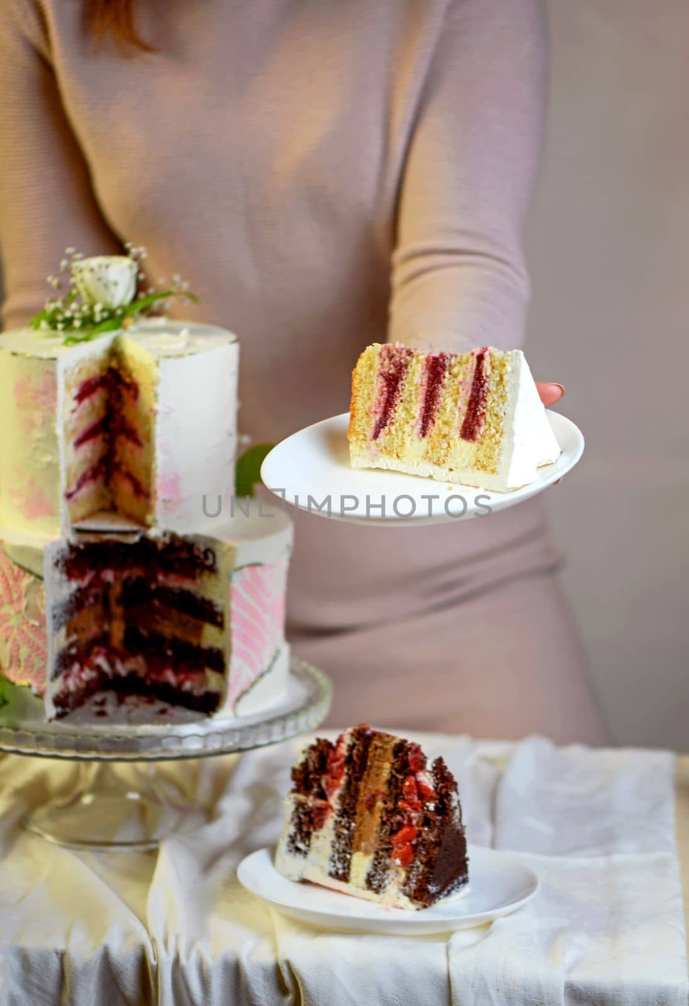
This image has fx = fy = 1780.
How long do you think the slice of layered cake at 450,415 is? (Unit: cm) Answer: 11.9 centimeters.
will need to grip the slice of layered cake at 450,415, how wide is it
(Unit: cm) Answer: 7.5 centimeters.
